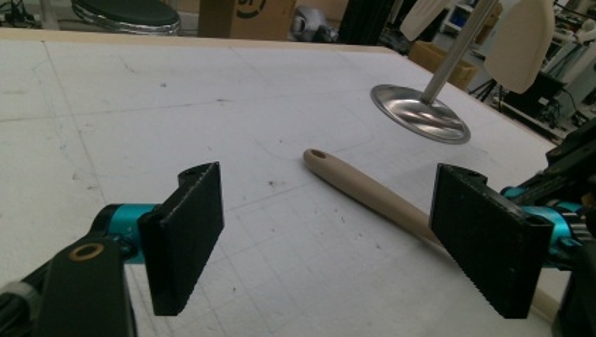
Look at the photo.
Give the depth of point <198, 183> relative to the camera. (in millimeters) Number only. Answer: 76
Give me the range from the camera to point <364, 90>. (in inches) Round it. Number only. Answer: 18
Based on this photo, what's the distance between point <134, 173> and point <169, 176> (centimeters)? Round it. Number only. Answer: 2
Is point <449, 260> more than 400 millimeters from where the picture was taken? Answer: No.
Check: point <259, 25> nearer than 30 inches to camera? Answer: No.
